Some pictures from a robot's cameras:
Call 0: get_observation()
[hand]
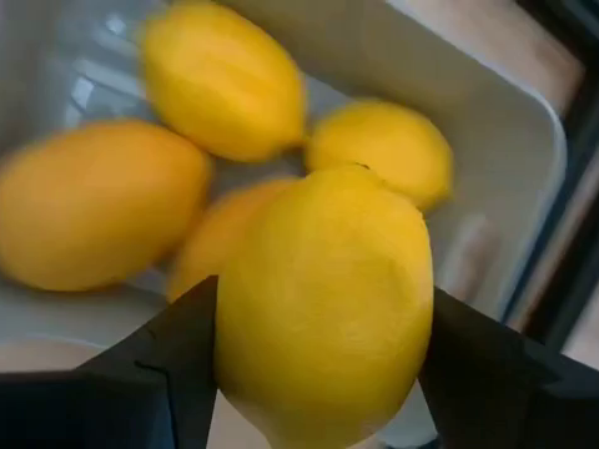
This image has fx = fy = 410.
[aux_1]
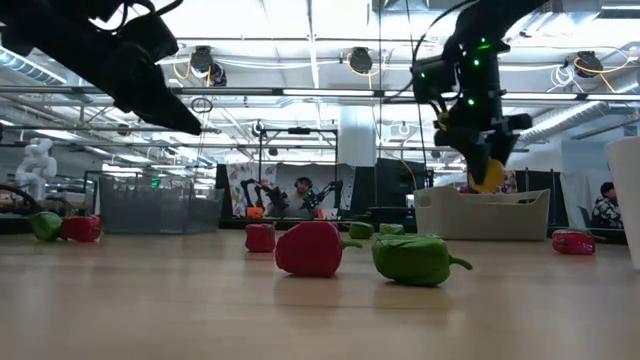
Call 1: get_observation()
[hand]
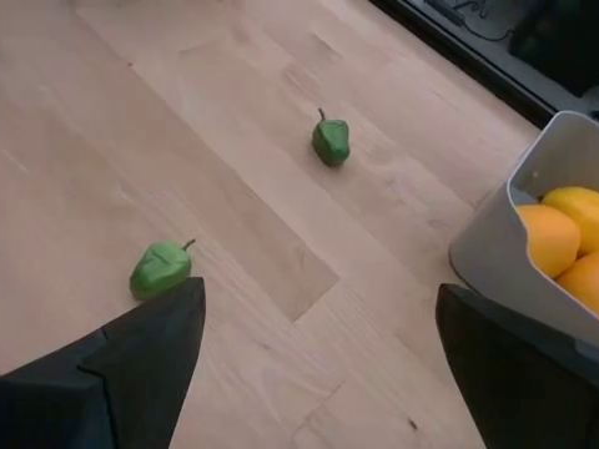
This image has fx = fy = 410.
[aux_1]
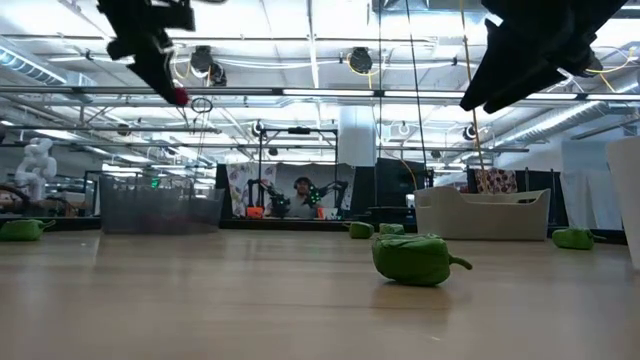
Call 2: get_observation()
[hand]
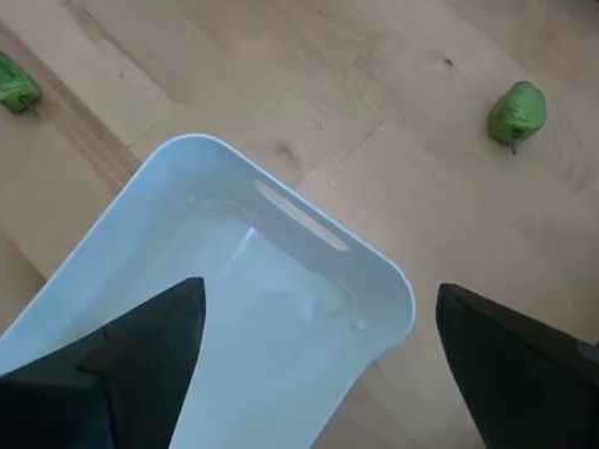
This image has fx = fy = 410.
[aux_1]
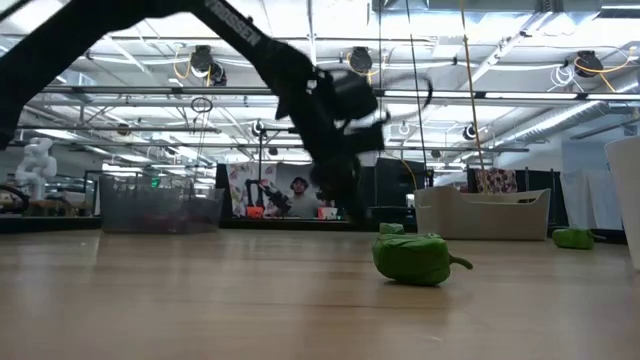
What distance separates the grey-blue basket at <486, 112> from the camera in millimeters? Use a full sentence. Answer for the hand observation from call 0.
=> From where the picture was taken, the grey-blue basket at <486, 112> is about 164 mm away.
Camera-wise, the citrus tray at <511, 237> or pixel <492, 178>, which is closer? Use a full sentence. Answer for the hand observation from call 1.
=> Of the citrus tray at <511, 237> and pixel <492, 178>, the shallower in depth is the citrus tray at <511, 237>.
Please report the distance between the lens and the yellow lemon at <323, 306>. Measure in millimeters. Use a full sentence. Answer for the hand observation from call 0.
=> The range from the camera to the yellow lemon at <323, 306> is 77 mm.
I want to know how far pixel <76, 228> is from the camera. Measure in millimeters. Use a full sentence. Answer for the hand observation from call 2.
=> The estimated depth of pixel <76, 228> from the camera is 255 mm.
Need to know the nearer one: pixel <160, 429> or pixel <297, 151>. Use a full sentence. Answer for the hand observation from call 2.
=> Comparing how far pixel <160, 429> and pixel <297, 151> are from the camera, the nearer is pixel <160, 429>.
